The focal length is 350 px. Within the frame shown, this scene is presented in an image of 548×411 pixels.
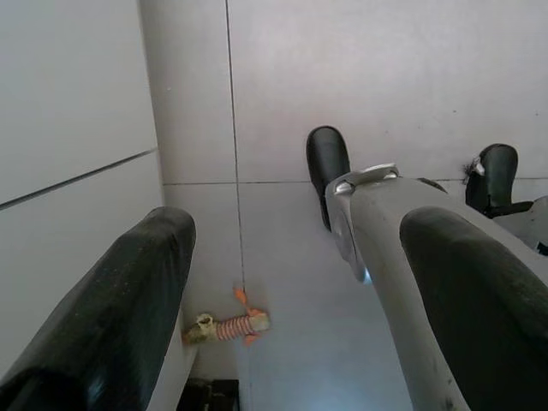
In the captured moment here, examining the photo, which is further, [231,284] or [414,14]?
[231,284]

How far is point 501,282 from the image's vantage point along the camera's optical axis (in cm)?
6.6

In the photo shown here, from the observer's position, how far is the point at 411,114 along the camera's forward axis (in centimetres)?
59.6

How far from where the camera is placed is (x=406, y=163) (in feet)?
2.036

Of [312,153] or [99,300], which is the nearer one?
[99,300]

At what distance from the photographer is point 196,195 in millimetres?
662

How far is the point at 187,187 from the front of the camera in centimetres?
65.8

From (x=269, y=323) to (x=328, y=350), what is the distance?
0.471 ft

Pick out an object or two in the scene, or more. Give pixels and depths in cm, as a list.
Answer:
- small striped toy [227,327]: 75.2 cm

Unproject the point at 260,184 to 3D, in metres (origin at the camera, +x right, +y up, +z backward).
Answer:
(-0.029, 0.037, -0.649)

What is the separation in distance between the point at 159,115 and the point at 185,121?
46 mm

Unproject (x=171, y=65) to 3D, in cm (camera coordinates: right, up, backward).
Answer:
(-17.8, 23.6, -59.2)

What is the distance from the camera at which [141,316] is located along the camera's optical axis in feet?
0.215

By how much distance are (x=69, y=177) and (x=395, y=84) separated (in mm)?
500

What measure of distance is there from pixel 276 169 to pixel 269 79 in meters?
0.156

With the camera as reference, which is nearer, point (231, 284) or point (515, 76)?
point (515, 76)

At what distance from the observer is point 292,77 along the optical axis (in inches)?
23.20

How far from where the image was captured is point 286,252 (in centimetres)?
68.7
